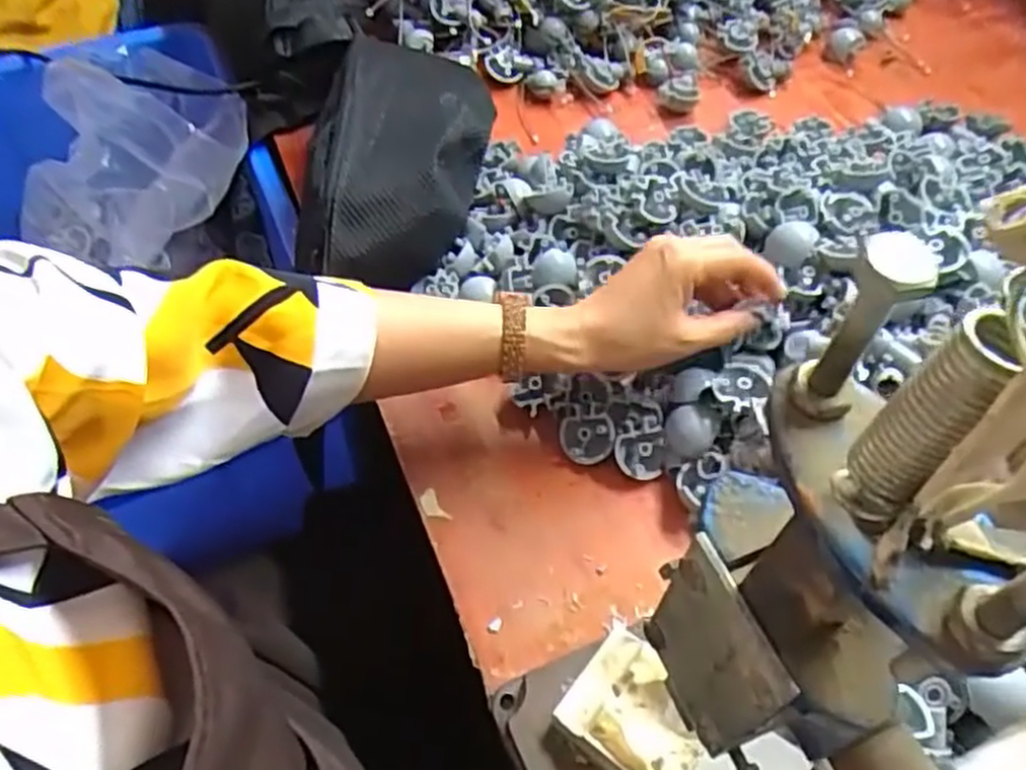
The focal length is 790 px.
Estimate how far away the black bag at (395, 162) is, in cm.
61.6
